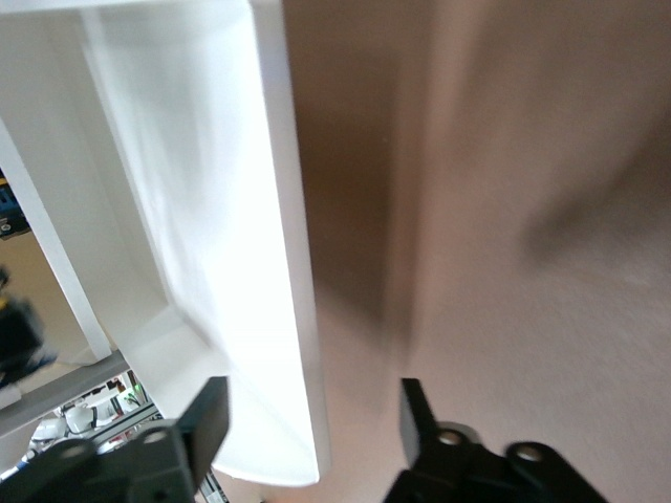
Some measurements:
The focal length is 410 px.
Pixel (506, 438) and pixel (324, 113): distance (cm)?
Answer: 21.8 centimeters.
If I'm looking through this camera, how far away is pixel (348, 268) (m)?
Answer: 0.288 meters.
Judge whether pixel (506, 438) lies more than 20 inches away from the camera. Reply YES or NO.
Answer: NO.
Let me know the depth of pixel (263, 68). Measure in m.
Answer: 0.109 meters.
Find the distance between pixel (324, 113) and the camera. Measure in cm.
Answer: 24.7 centimeters.
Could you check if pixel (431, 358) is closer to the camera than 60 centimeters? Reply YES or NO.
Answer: YES.
